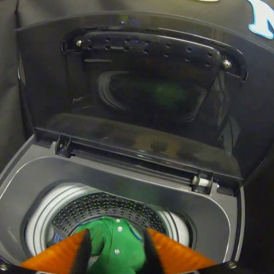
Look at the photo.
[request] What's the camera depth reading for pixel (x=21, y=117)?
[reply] about 603 mm
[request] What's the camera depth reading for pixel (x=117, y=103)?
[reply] about 225 mm
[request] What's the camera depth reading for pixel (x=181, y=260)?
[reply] about 79 mm
